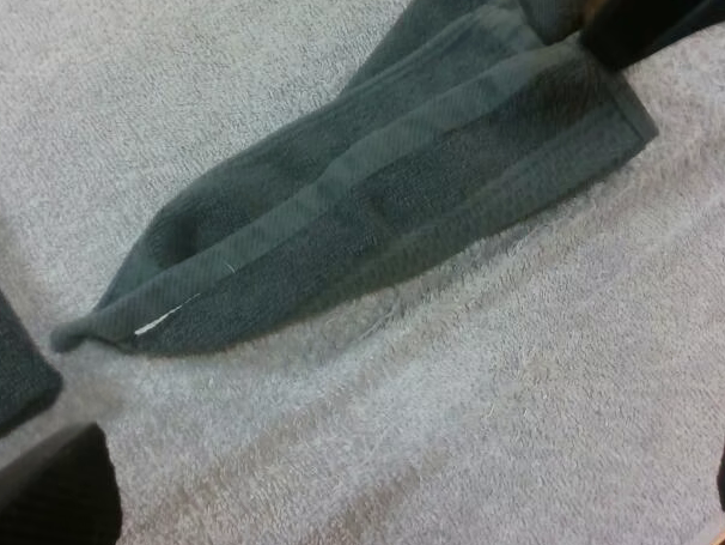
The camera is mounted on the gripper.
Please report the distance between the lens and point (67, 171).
The depth is 31.6 centimetres.
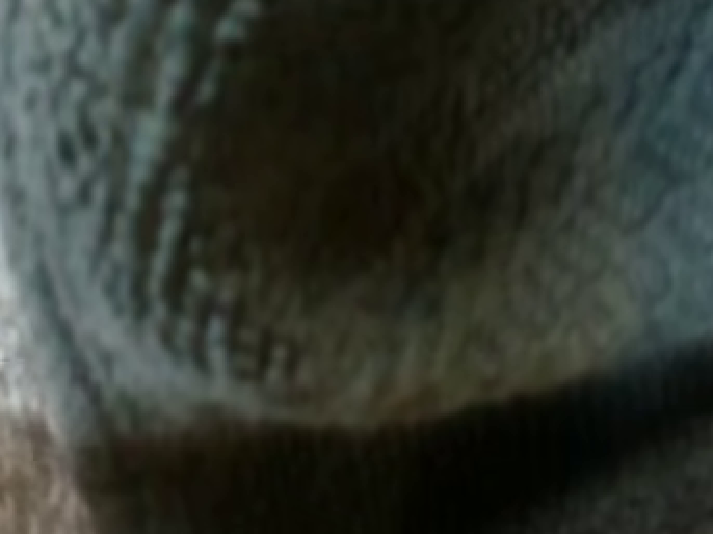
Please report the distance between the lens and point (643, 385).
The depth is 10.8 centimetres.
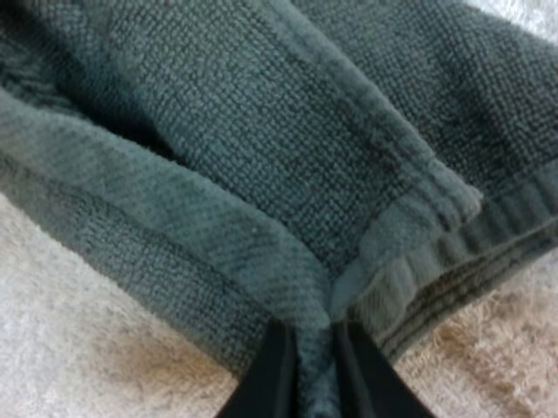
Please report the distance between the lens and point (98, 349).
The depth is 18.2 centimetres.
